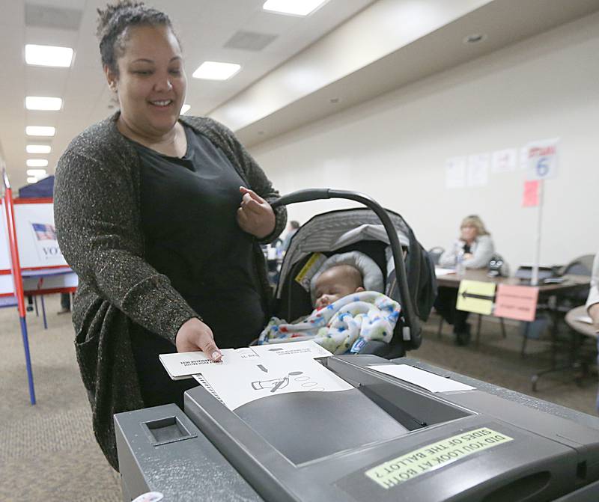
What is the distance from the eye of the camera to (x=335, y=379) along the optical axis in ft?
2.21

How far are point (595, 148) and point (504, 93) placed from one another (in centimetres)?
107

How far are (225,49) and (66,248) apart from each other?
5338 millimetres

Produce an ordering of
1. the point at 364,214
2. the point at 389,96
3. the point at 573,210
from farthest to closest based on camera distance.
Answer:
the point at 389,96 > the point at 573,210 > the point at 364,214

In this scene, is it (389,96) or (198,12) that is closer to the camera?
(198,12)

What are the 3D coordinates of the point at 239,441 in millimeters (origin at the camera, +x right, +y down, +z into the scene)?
(-60, 192, 465)

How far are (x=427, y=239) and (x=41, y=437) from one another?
4.30 meters

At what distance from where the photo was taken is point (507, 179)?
447 cm

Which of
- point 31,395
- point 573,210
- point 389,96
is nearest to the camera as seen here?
point 31,395

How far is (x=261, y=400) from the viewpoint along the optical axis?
59 centimetres

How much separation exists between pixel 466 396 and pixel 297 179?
7.63 metres

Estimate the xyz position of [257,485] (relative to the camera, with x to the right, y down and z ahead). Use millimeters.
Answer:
(-38, 213, 420)

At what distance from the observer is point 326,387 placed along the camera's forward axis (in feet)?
2.11

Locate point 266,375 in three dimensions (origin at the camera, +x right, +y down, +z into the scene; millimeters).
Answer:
(-47, 177, 656)

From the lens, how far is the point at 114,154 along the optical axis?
0.90 metres

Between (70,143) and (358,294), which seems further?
(358,294)

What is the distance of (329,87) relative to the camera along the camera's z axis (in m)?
5.68

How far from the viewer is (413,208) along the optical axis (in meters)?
5.59

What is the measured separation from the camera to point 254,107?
287 inches

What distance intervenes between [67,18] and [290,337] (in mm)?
4725

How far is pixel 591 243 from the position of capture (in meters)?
3.87

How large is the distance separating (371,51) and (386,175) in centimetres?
163

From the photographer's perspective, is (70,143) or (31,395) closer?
(70,143)
